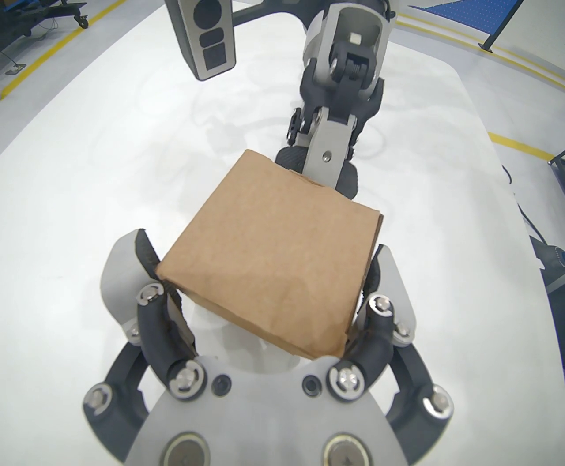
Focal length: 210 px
Camera-to-point 226,74 range, in centimetres? Roughly is fine. Return JSON.
Answer:
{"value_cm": 28}
Which is the closer of the two, point 302,241 or point 147,79? Return JSON.
Answer:
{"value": "point 302,241"}
Determine whether the carton located at 274,264 or point 397,34 is closer to the camera. Return JSON.
Answer:
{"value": "carton located at 274,264"}
